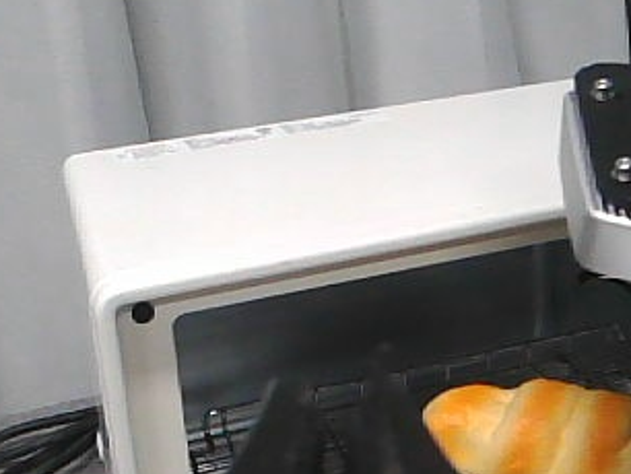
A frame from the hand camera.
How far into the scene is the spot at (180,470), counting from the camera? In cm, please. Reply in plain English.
The depth is 36.7cm.
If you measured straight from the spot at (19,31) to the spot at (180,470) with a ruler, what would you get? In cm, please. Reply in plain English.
They're about 36.7cm apart.
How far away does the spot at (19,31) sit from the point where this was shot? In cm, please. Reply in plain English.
It's 63.4cm away.
